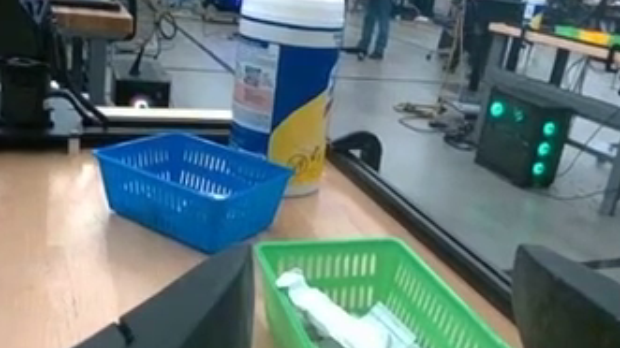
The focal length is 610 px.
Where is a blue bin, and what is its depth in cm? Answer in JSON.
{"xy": [171, 186], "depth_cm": 51.9}
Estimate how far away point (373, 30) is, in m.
4.39
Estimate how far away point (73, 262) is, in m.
0.48
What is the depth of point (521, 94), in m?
3.07
